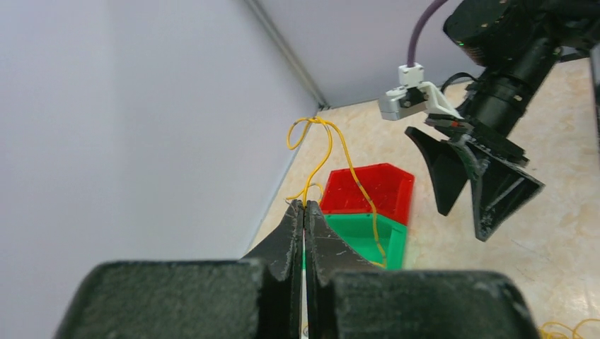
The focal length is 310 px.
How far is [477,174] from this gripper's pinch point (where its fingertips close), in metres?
0.22

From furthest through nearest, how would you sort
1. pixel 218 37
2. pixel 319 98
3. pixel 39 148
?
1. pixel 319 98
2. pixel 218 37
3. pixel 39 148

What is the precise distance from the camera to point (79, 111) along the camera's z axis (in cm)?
58.0

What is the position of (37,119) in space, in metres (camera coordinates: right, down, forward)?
(-0.471, -0.089, 0.533)

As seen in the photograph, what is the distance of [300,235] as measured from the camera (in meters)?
0.10

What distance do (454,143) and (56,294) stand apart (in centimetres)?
68.5

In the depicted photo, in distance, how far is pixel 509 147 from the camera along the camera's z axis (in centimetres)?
30.0

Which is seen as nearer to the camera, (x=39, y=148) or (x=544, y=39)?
(x=544, y=39)

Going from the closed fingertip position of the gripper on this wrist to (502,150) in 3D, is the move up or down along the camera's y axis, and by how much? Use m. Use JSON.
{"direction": "up", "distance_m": 0.036}

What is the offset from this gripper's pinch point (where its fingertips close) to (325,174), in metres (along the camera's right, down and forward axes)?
(0.056, -0.007, 0.696)

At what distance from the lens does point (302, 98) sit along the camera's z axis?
1.06 metres

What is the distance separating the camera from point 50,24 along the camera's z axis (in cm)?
55.2

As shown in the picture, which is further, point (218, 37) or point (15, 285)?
point (218, 37)

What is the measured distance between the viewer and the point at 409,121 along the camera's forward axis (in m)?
0.79

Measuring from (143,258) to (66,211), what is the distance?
0.575 ft

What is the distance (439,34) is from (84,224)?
901 millimetres

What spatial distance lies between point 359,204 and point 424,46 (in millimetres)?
462

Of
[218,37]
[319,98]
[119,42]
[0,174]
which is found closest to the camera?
[0,174]

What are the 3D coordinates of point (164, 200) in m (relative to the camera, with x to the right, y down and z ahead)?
(-0.319, 0.070, 0.692)

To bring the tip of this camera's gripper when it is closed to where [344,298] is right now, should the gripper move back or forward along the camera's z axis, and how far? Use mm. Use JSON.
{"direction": "back", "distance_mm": 117}

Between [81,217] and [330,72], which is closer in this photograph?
[81,217]

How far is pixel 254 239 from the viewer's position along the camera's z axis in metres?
0.85

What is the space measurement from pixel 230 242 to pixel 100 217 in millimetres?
318

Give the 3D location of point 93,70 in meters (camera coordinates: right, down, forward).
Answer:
(-0.419, -0.197, 0.599)

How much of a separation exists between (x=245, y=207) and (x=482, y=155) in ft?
2.22

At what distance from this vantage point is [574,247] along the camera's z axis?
438mm

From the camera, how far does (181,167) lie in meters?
0.73
